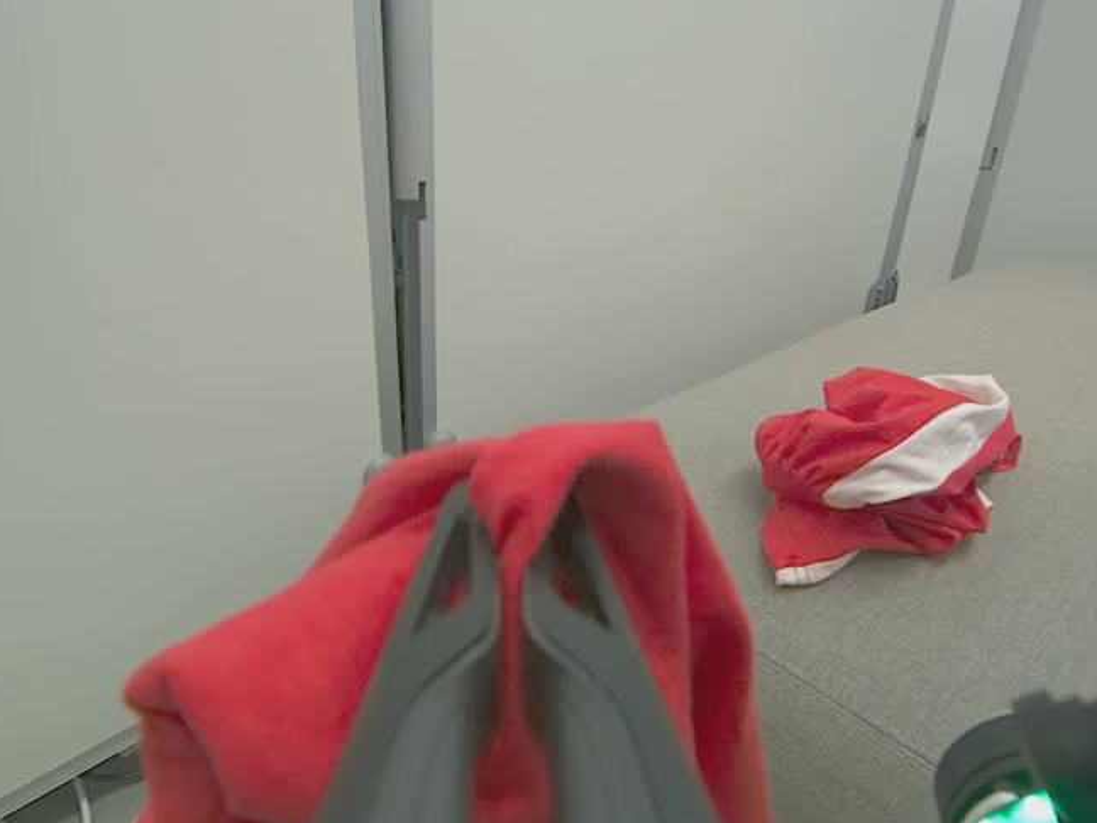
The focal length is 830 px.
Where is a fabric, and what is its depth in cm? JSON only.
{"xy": [874, 461], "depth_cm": 44.1}
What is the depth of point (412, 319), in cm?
79.7
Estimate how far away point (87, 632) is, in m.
0.664
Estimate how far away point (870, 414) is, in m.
0.487
